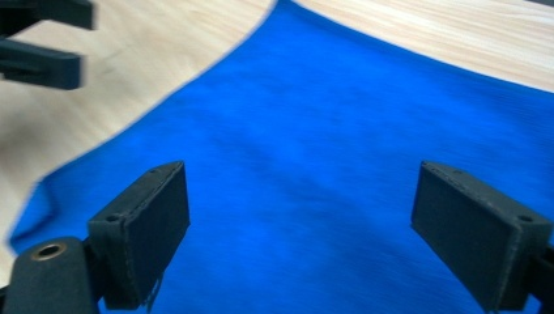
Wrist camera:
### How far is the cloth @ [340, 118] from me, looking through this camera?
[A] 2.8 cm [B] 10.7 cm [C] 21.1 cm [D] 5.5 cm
[C] 21.1 cm

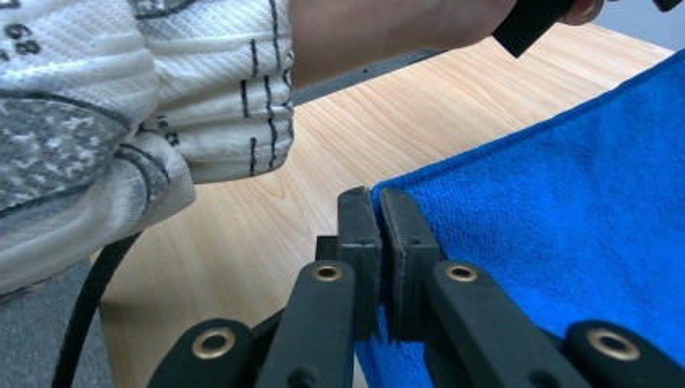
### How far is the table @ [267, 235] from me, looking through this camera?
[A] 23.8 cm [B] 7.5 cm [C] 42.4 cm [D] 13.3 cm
[A] 23.8 cm

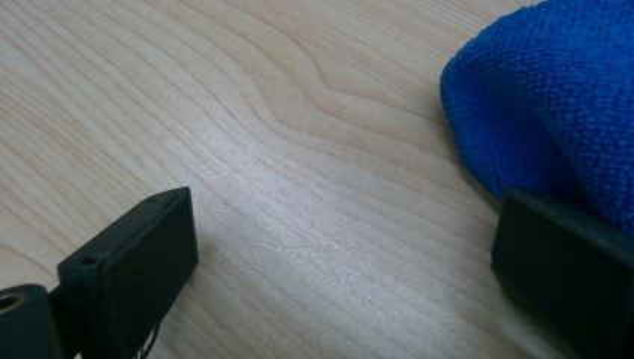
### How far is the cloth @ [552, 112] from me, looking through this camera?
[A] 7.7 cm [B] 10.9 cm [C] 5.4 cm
[A] 7.7 cm

